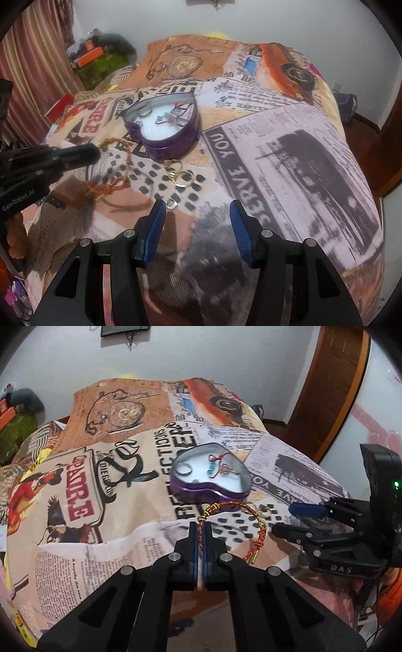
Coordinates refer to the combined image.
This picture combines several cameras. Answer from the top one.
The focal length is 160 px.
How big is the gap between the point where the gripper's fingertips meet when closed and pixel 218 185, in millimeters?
29

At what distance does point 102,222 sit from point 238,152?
0.157m

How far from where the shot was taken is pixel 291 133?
17.2cm

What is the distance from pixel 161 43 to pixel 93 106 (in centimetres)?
46.7

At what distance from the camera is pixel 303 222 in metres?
0.102

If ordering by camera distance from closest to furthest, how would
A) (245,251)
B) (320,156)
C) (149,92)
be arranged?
(245,251) → (320,156) → (149,92)

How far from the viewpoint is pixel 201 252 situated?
0.104m

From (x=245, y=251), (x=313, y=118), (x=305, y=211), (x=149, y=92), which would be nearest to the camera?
(x=245, y=251)

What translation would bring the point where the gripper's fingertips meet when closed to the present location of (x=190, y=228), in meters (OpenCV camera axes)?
(-0.006, 0.015, -0.009)

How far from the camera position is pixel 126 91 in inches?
17.76

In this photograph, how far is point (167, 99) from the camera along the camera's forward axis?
205 mm

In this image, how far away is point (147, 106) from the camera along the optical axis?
0.674 ft

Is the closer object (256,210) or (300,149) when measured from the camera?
(256,210)

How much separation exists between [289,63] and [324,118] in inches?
17.01

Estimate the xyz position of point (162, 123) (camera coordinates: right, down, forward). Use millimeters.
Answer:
(-41, -51, 178)

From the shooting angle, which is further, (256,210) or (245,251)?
(256,210)

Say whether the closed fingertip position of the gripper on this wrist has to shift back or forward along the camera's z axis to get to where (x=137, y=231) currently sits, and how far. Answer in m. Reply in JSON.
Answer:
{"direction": "back", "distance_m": 0.051}

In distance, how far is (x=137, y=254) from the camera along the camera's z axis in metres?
0.064

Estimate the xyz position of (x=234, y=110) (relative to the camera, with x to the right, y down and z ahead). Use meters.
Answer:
(0.055, -0.078, 0.207)

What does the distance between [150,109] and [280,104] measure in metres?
0.201

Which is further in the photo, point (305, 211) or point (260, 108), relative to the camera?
point (260, 108)

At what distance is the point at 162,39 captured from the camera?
52.6cm

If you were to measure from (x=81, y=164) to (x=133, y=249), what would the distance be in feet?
0.335

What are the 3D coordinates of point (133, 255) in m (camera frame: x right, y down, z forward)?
(-0.031, 0.044, 0.063)

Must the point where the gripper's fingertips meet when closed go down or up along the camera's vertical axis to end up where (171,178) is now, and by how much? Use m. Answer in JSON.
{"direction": "up", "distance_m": 0.024}

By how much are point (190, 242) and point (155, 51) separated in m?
0.716

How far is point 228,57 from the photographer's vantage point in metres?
0.437
